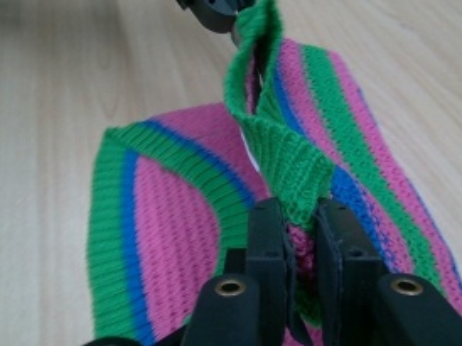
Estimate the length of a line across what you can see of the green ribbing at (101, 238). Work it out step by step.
True size ≈ 1.7 cm
Opposite edges: (88, 239), (122, 237)
Apparent size = √((122 - 88)² + (239 - 237)²) = 34 px
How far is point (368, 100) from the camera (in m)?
0.24
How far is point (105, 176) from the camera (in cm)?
20.2
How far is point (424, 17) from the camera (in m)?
0.29
